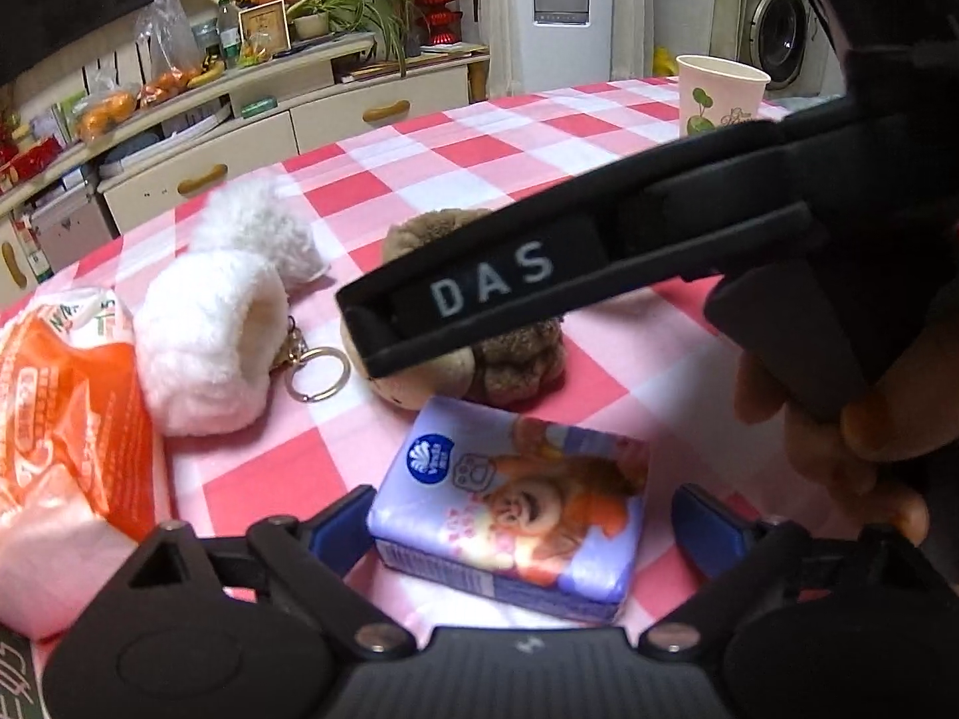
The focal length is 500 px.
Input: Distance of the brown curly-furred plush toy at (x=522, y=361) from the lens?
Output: 0.167 meters
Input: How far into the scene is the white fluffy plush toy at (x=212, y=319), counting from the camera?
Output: 0.142 meters
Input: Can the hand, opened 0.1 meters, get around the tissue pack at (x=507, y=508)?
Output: yes
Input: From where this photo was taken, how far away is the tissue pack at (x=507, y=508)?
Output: 0.123 meters
